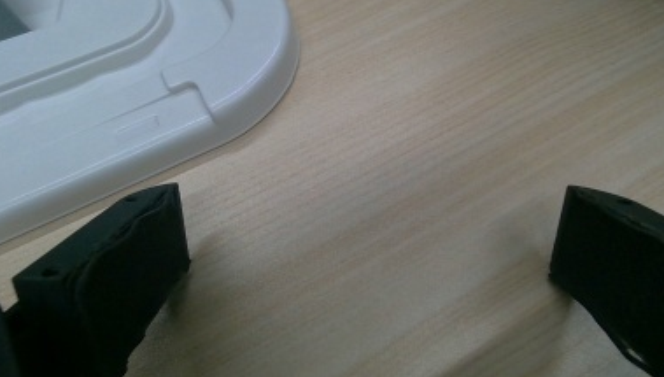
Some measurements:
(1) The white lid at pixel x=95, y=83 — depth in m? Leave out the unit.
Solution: 0.121
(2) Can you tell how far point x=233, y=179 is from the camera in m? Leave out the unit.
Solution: 0.116
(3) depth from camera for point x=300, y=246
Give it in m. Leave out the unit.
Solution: 0.108
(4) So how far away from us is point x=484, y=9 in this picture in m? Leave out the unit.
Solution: 0.144
